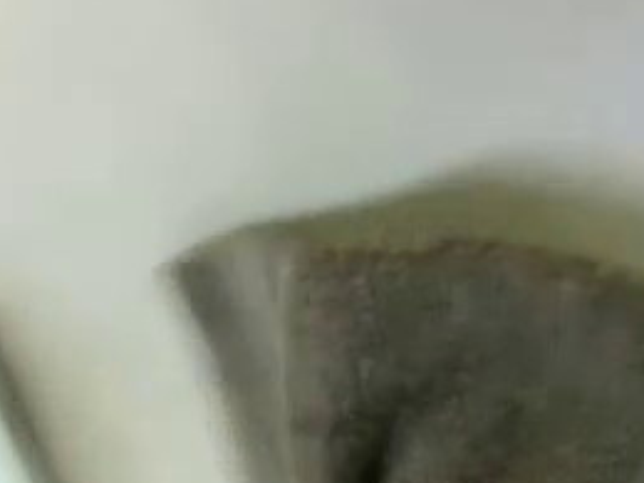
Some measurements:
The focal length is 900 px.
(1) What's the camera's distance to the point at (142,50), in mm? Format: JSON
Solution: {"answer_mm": 217}
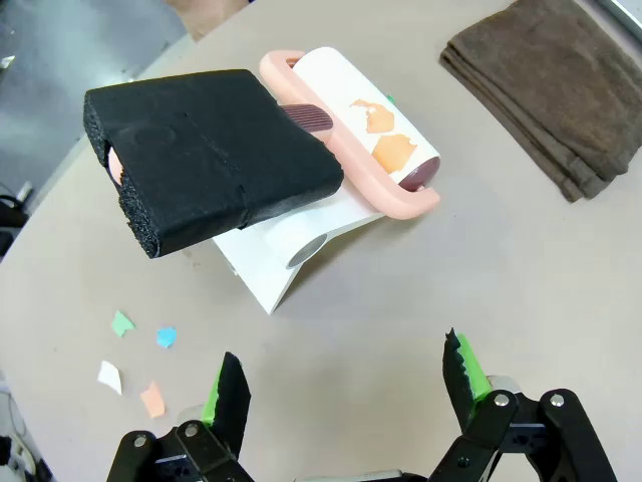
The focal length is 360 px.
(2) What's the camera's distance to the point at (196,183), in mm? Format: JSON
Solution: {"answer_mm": 109}
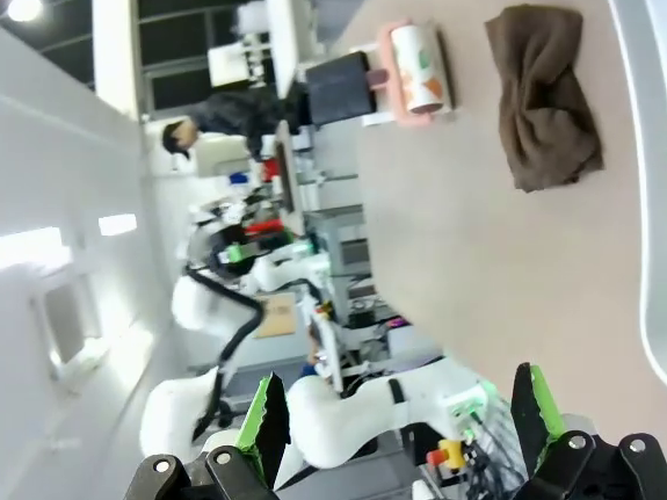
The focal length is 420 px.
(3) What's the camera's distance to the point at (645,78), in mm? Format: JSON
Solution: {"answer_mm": 196}
